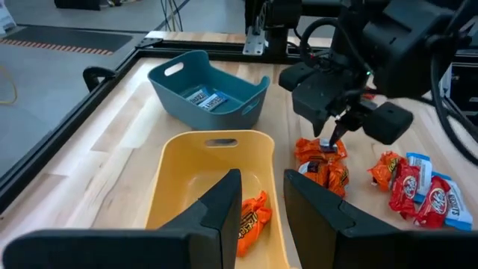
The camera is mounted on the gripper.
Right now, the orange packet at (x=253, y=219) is 8 inches from the gripper tips.
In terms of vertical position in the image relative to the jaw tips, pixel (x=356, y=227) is further down.
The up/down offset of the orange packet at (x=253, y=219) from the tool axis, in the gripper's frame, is 6 inches down.
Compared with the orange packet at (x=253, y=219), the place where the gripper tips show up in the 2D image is higher.
